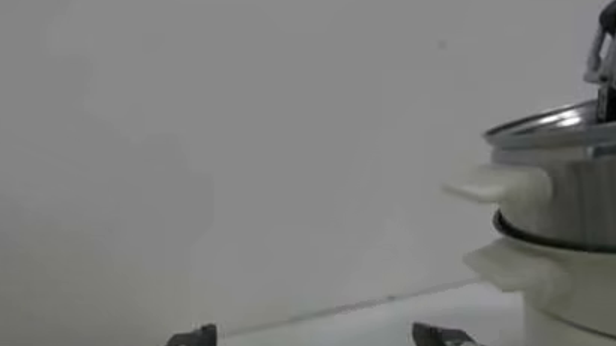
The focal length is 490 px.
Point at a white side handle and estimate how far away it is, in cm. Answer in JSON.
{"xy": [501, 184], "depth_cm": 31.1}
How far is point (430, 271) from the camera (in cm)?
69.4
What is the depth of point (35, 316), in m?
0.713
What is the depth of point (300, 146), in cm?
66.5
